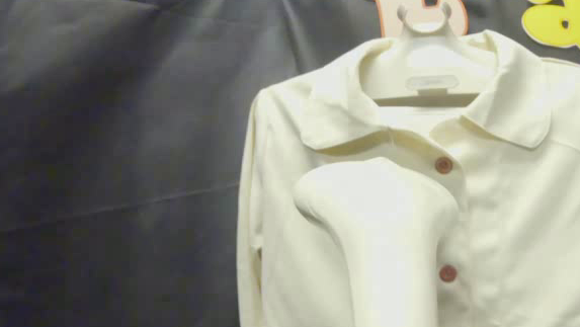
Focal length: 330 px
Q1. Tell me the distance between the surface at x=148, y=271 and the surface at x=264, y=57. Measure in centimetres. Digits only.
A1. 47.9

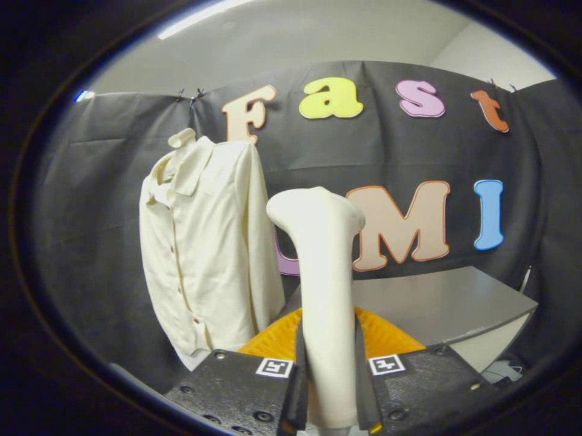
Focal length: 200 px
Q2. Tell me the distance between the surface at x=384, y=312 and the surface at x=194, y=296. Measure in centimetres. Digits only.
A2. 36.7

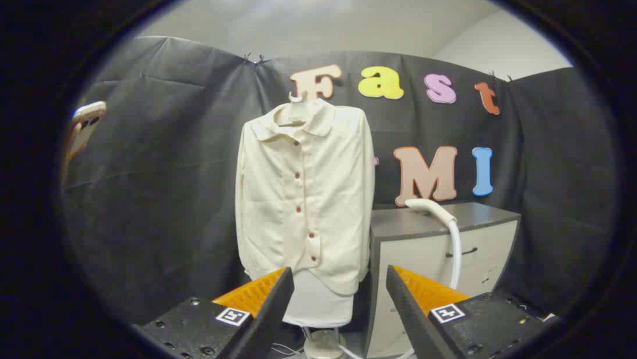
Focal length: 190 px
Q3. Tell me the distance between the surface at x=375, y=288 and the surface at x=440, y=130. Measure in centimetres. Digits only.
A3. 84.4

